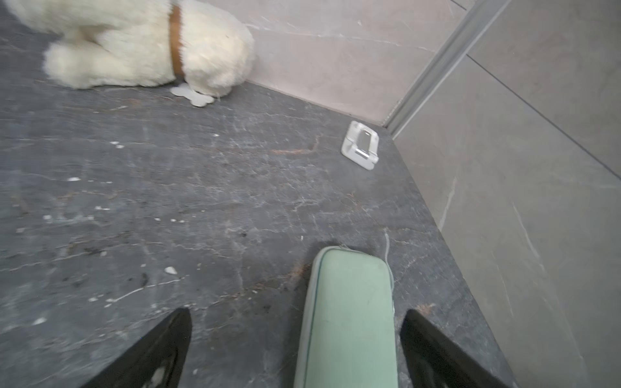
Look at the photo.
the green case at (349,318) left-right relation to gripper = right
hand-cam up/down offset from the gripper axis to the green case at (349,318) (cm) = 8.7 down
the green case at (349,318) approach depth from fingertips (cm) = 6.2
